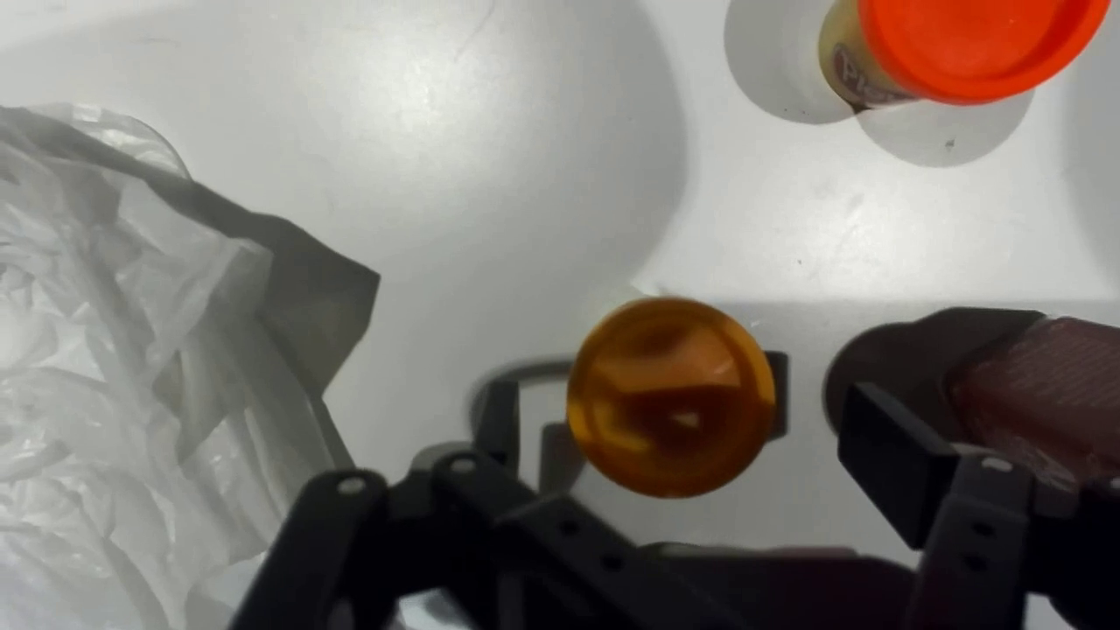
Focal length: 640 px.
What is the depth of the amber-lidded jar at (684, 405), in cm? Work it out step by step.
Real size ≈ 5.2 cm
Endpoints: (579, 352), (763, 445)
Size in pixels = √((763 - 579)² + (445 - 352)²) = 206 px
Depth = focal length · real size / size in pixels = 640 · 5.2 / 206 = 16.2 cm
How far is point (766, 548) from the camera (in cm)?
21.9
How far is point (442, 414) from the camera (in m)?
0.219
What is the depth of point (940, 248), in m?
0.199
